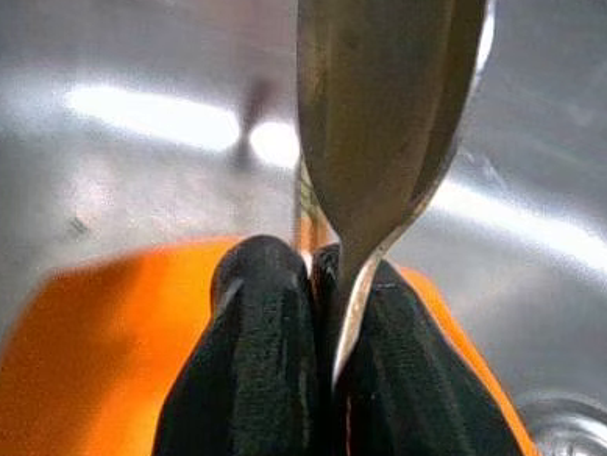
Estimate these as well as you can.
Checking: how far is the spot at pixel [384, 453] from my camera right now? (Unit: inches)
2.5 inches.
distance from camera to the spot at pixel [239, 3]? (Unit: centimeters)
27.7 centimeters.
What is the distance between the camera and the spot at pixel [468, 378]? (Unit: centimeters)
6.8 centimeters.
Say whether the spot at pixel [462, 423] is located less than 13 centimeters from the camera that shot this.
Yes.
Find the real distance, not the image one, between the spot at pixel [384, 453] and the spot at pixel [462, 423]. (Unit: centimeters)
0.8 centimeters.
